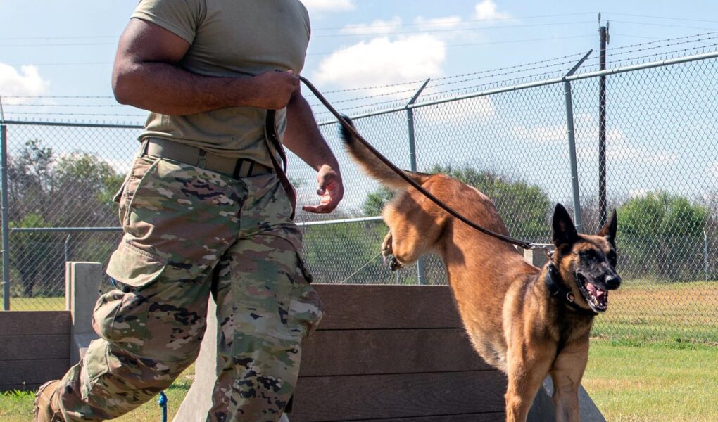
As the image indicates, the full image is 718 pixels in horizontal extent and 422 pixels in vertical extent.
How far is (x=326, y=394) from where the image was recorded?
380cm

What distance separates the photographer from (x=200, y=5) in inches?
94.5

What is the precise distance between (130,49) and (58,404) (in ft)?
4.19

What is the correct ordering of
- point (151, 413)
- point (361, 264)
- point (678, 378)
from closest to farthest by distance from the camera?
point (151, 413) < point (678, 378) < point (361, 264)

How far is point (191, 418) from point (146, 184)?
55.4 inches

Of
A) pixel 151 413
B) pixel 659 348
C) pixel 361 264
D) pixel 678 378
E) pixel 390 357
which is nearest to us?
pixel 390 357

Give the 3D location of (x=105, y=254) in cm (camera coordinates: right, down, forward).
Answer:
(-368, 64, 1100)

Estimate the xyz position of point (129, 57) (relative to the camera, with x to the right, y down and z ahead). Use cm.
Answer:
(-70, -47, 231)

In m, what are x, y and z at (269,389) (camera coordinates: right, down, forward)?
(-0.27, 0.53, 2.24)

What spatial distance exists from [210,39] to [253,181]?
486 mm

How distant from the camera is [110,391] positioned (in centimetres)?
246

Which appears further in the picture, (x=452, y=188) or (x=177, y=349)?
(x=452, y=188)

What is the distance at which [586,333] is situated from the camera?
158 inches

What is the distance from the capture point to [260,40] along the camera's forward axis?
2533 millimetres

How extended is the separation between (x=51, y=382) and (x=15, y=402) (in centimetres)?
271

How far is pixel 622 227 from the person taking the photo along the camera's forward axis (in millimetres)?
7520

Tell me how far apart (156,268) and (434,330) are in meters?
2.27

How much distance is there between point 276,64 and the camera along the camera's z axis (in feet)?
8.47

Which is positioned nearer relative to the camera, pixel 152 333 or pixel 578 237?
pixel 152 333

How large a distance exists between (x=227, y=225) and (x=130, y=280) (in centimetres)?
34

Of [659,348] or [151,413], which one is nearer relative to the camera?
[151,413]

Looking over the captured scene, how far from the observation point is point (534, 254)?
486cm

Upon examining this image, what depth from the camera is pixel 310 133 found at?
2.91 metres
